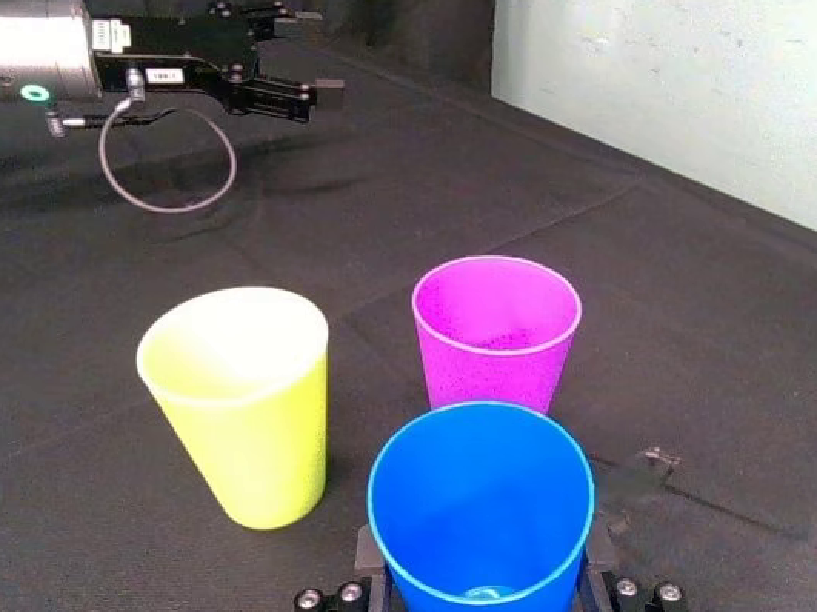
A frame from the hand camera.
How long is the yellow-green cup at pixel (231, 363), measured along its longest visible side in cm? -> 9.2 centimetres.
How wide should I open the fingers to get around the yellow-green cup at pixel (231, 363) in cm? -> 5.4 centimetres.
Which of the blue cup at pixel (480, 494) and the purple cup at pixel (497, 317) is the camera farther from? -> The purple cup.
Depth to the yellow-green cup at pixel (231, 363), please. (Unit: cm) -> 23.8 centimetres.
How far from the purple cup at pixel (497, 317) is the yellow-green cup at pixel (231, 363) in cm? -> 11.3 centimetres.
